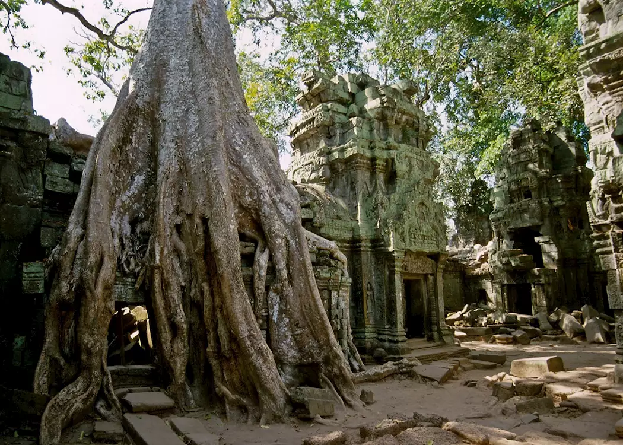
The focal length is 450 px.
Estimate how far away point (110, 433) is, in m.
3.88
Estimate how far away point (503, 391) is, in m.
5.58
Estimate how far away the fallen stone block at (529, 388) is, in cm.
539.8
